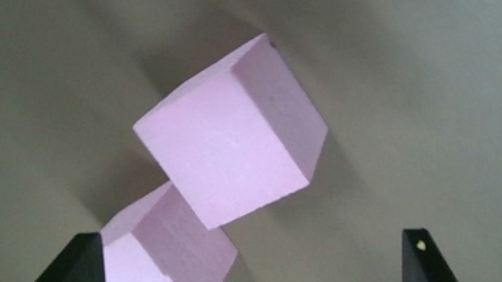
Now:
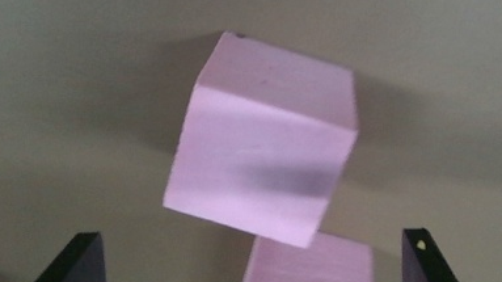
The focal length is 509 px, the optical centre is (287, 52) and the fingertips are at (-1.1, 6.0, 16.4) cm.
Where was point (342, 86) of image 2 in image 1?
[316, 138]
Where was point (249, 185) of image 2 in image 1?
[206, 160]
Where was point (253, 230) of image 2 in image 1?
[182, 190]
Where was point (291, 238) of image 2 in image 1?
[205, 216]
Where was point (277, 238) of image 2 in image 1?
[195, 208]
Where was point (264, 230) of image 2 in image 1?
[190, 196]
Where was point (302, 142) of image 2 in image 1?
[267, 160]
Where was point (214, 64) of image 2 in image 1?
[246, 59]
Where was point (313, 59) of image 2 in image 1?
[309, 101]
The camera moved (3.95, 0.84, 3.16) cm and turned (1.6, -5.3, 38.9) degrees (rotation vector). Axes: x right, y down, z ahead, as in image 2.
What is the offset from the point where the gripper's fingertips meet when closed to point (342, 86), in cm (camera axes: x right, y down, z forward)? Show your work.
Match in image 1: (316, 138)
Lens distortion: small
With the camera's turn undone = (316, 138) rotated by (-1.6, 5.3, -38.9) degrees = (414, 99)
Parallax in x = 414 - 342 = 72 px
Pixels from centre = 414 - 287 = 127 px
Depth = (focal length · move right - pixels from centre · move ahead) / parallax = (509 · 3.95 - 127 · 3.16) / 72 = (2010.55 - 401.32) / 72 = 1609.23 / 72 = 22.4 cm
Right of the camera = (x - centre x) · depth / focal length = (342 - 287) · 22.4 / 509 = 2.4 cm
Down from the camera = (y - centre y) · depth / focal length = (86 - 52) · 22.4 / 509 = 1.5 cm
From the fingertips = (right, down, depth) - fingertips = (2.4, 1.5, 22.4) - (-1.1, 6.0, 16.4) = (3.5, -4.5, 6.0) cm
Would closing now pinch that exact spot? no
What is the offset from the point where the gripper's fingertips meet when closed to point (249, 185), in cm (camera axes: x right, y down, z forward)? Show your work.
Match in image 1: (206, 160)
Lens distortion: small
With the camera's turn undone = (206, 160) rotated by (-1.6, 5.3, -38.9) degrees = (340, 185)
Parallax in x = 340 - 249 = 91 px
Pixels from centre = 340 - 287 = 53 px
Depth = (focal length · move right - pixels from centre · move ahead) / parallax = (509 · 3.95 - 53 · 3.16) / 91 = (2010.55 - 167.48) / 91 = 1843.07 / 91 = 20.3 cm
Right of the camera = (x - centre x) · depth / focal length = (249 - 287) · 20.3 / 509 = -1.5 cm
Down from the camera = (y - centre y) · depth / focal length = (185 - 52) · 20.3 / 509 = 5.3 cm
From the fingertips = (right, down, depth) - fingertips = (-1.5, 5.3, 20.3) - (-1.1, 6.0, 16.4) = (-0.4, -0.7, 3.9) cm
Would closing now pinch that exact spot? no
